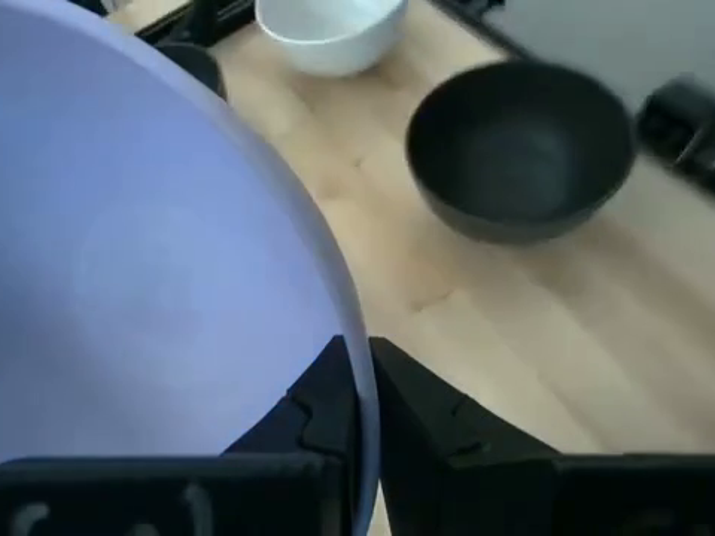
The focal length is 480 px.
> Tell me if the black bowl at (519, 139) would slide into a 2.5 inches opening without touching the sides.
no
